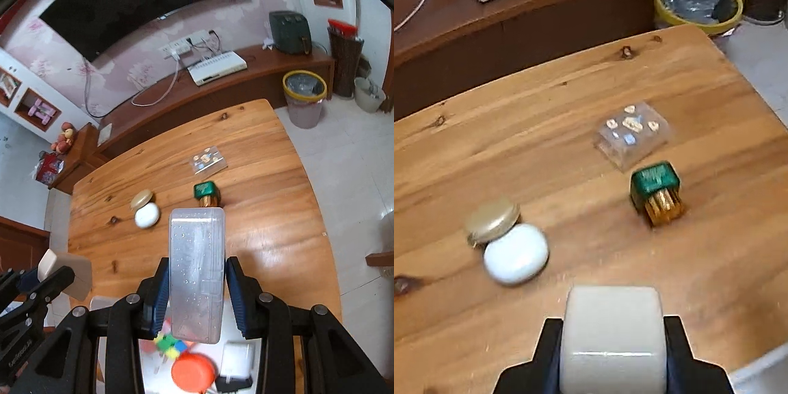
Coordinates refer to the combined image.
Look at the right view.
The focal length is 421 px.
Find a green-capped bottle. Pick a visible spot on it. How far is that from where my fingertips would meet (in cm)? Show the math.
Where the fingertips would meet: pixel (609, 333), depth ≈ 13.1 cm
Green-capped bottle: pixel (659, 194), depth ≈ 34.3 cm
Forward = object depth − fingertip depth = 34.3 − 13.1 = 21.2 cm
Right of the fingertips ≈ 4.0 cm
Down from the fingertips ≈ -5.9 cm
Distance = √(forward² + right² + down²) = √(21.2² + 4.0² + (-5.9)²) = 22.4 cm
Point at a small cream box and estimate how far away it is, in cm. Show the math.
Position in the image: (613, 362)
Edges: (560, 367), (665, 367)
Size in the image = 665 − 560 = 105 px
True size ≈ 2.5 cm
Distance from the camera = focal length × true size ÷ size in the image = 421 × 2.5 ÷ 105 = 10.0 cm
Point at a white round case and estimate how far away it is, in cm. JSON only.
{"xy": [517, 253], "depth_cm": 32.9}
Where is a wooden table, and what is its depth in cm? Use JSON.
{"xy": [404, 259], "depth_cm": 35.0}
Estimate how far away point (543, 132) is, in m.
0.410
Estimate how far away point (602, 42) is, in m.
1.218
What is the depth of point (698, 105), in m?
0.428
